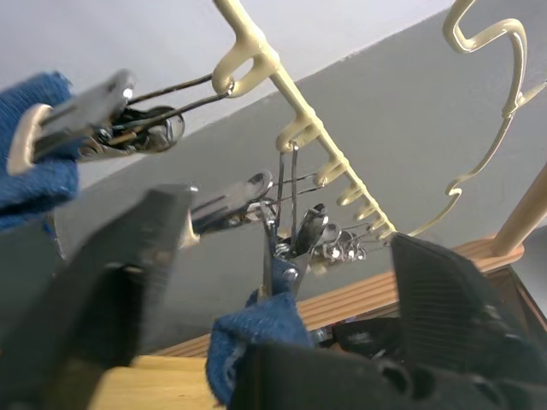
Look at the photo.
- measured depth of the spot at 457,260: 8.3 cm.
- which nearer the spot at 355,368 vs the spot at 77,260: The spot at 355,368.
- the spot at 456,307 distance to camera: 7.2 cm.
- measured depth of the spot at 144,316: 6.6 cm.
